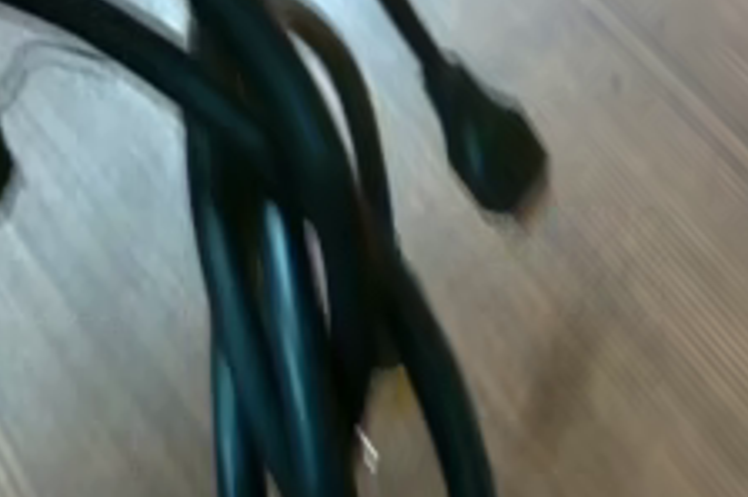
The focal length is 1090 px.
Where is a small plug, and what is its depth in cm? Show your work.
Position in the image: (492, 145)
Endpoints: (442, 63), (530, 209)
Apparent span = sqrt((530 - 442)**2 + (209 - 63)**2) = 170 px
Physical span ~ 5.3 cm
Depth = focal length * physical span / apparent span = 1090 * 5.3 / 170 = 34.0 cm
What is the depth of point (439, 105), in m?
0.332
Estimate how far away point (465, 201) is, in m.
0.326
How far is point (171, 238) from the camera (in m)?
0.348
